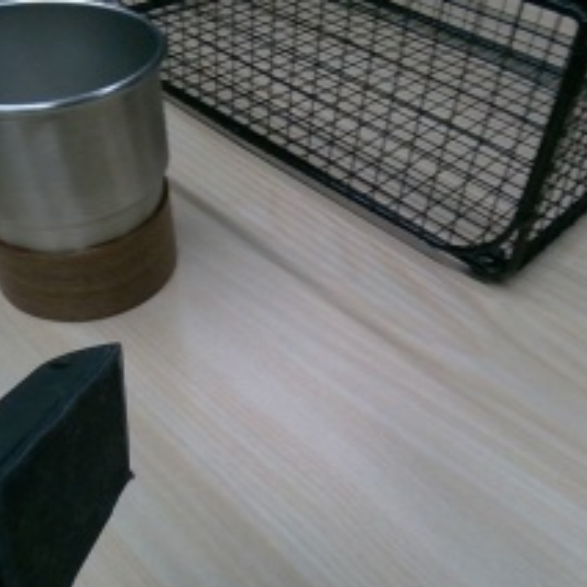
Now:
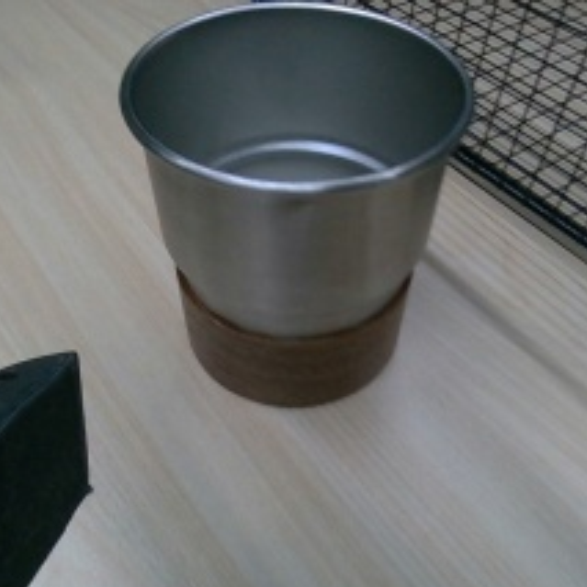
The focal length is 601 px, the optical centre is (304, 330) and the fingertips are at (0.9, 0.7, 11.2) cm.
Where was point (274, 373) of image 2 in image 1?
[55, 287]
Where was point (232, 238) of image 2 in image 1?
out of view
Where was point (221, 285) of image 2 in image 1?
[1, 213]
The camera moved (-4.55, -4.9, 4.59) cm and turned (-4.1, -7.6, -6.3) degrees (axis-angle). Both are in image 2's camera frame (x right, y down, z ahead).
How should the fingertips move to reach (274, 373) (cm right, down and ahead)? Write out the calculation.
In image 1: (55, 287)
Lens distortion: small
With the camera's turn undone = (55, 287) rotated by (4.1, 7.6, 6.3) degrees = (150, 224)
Parallax in y = 224 − 373 = -149 px
Pixels from centre = 224 − 330 = -106 px
Depth = (focal length × move down − pixels from centre × move ahead) ÷ parallax = (601 × (-4.9) − (-106) × 4.59) ÷ (-149) = (-2944.9 − (-486.54)) ÷ (-149) = -2458.36 ÷ (-149) = 16.5 cm
Right of the camera = (x − centre x) × depth ÷ focal length = (274 − 304) × 16.5 ÷ 601 = -0.8 cm
Down from the camera = (y − centre y) × depth ÷ focal length = (373 − 330) × 16.5 ÷ 601 = 1.2 cm
From the fingertips = (right, down, depth) − fingertips = (-0.8, 1.2, 16.5) − (0.9, 0.7, 11.2) = (-1.7, 0.5, 5.3) cm
Between the fingers? no
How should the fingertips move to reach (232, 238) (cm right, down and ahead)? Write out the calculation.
In image 1: out of view, so can't triangulate
Estimated depth ≈ 12.6 cm
Right of the camera = (x − centre x) × depth ÷ focal length = (232 − 304) × 12.6 ÷ 601 = -1.5 cm
Down from the camera = (y − centre y) × depth ÷ focal length = (238 − 330) × 12.6 ÷ 601 = -1.9 cm
From the fingertips = (right, down, depth) − fingertips = (-1.5, -1.9, 12.6) − (0.9, 0.7, 11.2) = (-2.4, -2.6, 1.4) cm
Between the fingers? no
